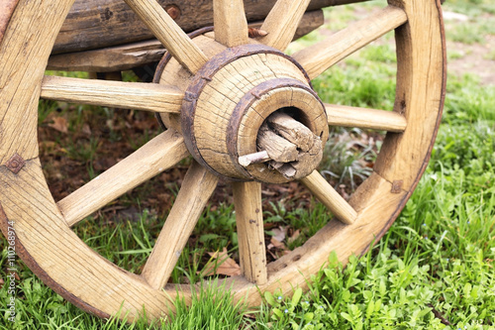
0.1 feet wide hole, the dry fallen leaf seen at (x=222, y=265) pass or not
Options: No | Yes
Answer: No
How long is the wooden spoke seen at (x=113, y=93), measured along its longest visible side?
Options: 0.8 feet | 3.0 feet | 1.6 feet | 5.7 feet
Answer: 0.8 feet
